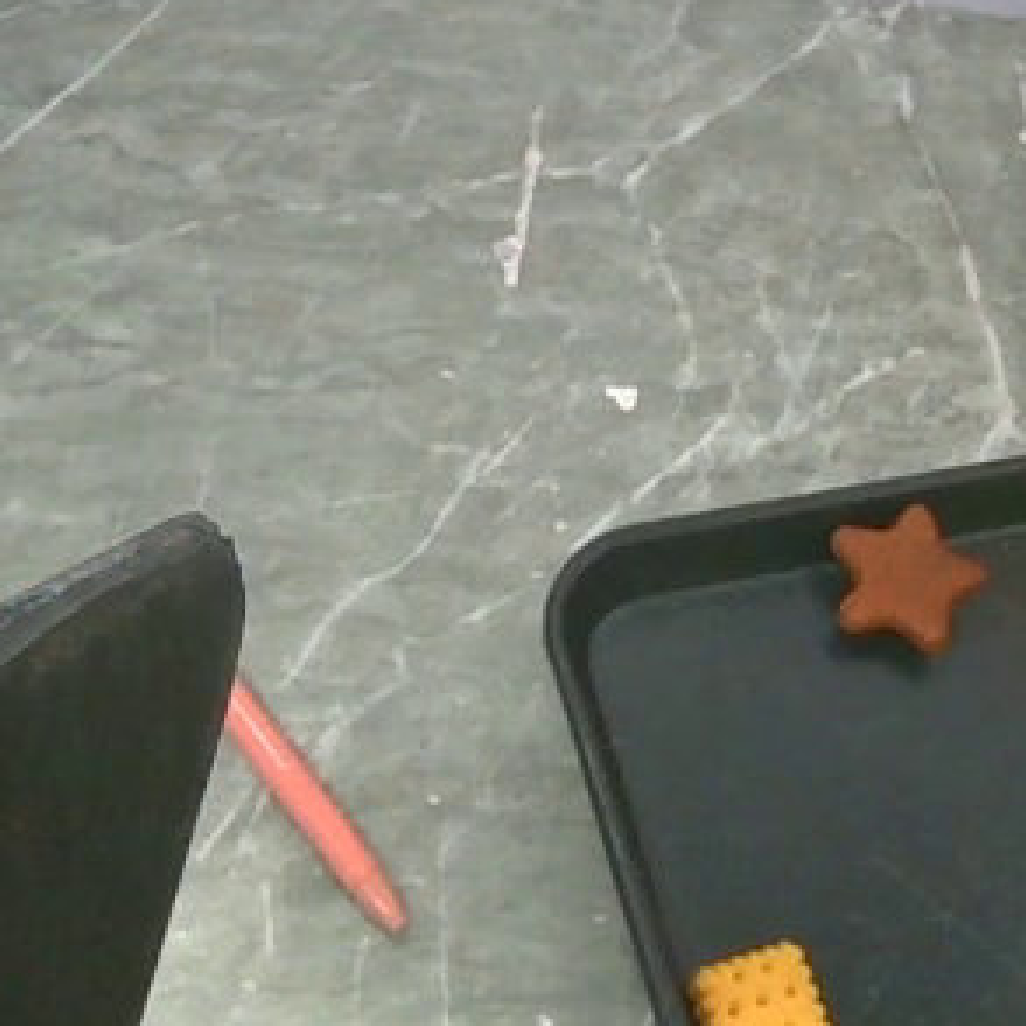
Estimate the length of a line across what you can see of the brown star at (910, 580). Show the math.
Physical size: about 4.7 cm
Opposite edges: (847, 589), (986, 571)
Apparent size = sqrt((986 - 847)^2 + (589 - 571)^2) = 140 px
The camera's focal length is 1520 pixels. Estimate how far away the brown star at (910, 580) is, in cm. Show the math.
Distance = focal length * physical size / apparent size = 1520 * 4.7 / 140 = 51.0 cm
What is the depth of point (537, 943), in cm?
41.9
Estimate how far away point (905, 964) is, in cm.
43.3
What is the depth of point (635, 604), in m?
0.49
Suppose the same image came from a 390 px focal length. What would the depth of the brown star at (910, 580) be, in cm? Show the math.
Distance = focal length * physical size / apparent size = 390 * 4.7 / 140 = 13.1 cm
